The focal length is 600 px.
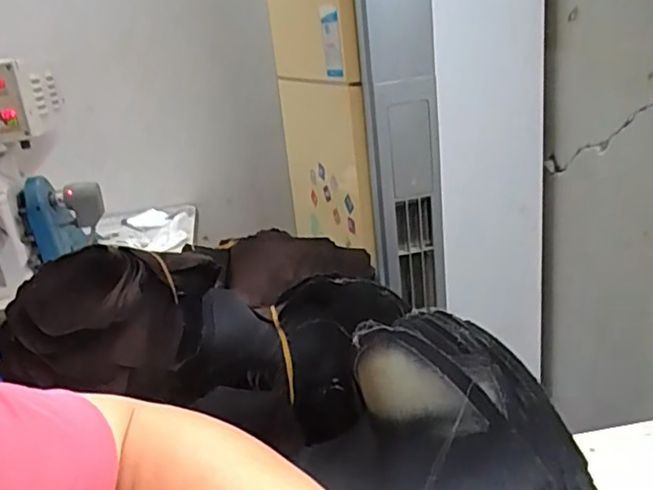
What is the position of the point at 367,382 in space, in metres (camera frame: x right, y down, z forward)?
(0.029, 0.100, 0.438)

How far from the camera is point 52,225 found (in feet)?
3.733

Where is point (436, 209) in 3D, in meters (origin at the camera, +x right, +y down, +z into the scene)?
(0.174, -0.056, 0.962)

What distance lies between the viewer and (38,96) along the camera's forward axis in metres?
1.126

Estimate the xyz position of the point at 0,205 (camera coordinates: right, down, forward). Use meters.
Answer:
(-0.596, -0.072, 1.051)

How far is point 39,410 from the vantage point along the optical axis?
0.271 meters

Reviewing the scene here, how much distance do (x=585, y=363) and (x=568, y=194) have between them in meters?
0.276

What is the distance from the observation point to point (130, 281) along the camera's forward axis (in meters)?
0.642

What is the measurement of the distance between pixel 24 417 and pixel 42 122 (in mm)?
994

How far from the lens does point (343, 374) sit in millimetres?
587

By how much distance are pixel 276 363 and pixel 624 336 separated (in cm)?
56.1

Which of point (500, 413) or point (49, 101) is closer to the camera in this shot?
point (500, 413)

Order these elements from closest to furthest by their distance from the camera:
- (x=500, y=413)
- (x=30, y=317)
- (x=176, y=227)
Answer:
1. (x=500, y=413)
2. (x=30, y=317)
3. (x=176, y=227)

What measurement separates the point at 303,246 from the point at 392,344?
434 millimetres

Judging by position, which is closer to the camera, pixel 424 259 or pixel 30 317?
pixel 30 317

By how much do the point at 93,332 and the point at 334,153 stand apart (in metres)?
0.565

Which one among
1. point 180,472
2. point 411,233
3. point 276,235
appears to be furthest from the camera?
point 411,233

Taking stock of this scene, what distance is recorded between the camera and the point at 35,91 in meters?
1.108

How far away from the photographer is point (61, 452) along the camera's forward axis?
0.848 ft

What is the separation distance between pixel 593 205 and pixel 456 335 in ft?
2.078

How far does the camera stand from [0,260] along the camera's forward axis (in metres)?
1.071

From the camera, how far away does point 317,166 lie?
113.7 centimetres

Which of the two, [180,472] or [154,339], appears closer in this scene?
[180,472]
